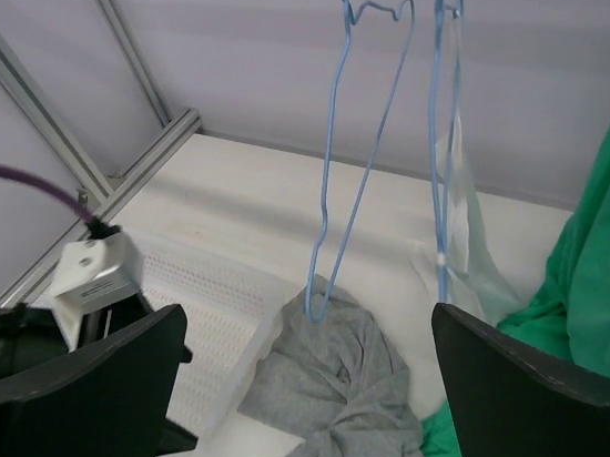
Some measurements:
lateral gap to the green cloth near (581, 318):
Right by 22 cm
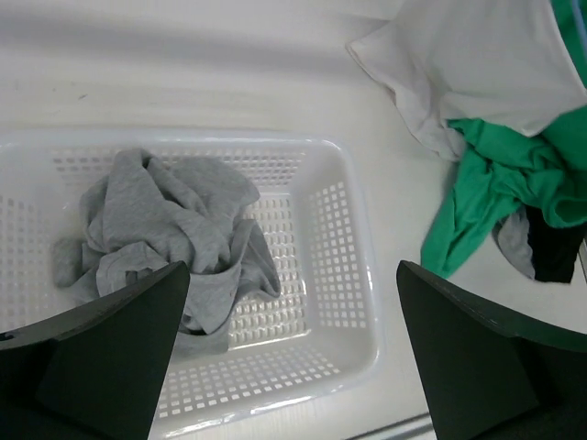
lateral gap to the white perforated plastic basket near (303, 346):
Right by 1 cm
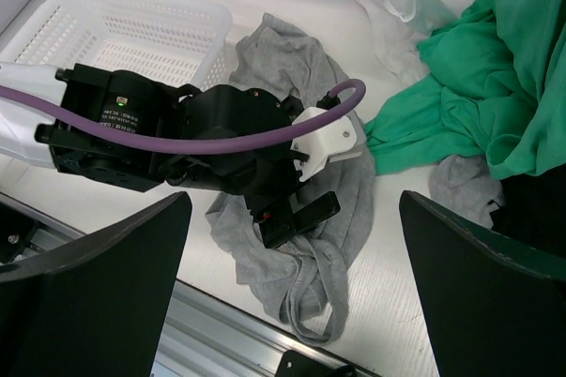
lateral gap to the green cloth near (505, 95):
Right by 24 cm
